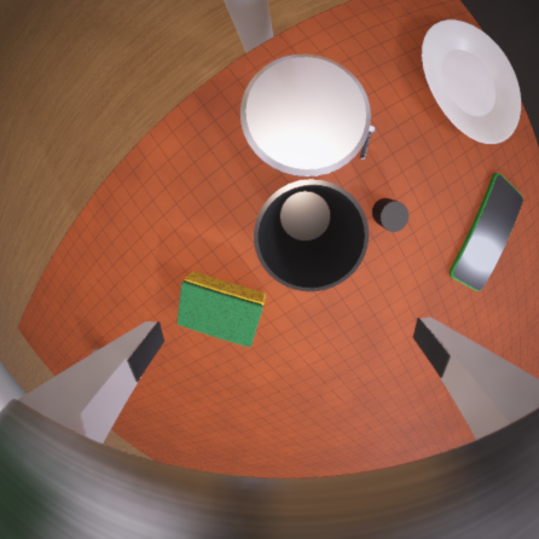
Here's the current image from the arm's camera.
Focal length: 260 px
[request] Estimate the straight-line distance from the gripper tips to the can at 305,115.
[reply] 11.0 centimetres.
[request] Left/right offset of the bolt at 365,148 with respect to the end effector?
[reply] Right 7.4 centimetres.
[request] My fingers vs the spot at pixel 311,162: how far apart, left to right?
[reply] Right 1.2 centimetres.
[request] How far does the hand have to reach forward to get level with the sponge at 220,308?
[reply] 13.9 centimetres.
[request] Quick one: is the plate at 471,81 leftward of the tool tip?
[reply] No.
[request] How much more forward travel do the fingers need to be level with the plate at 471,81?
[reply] 15.3 centimetres.
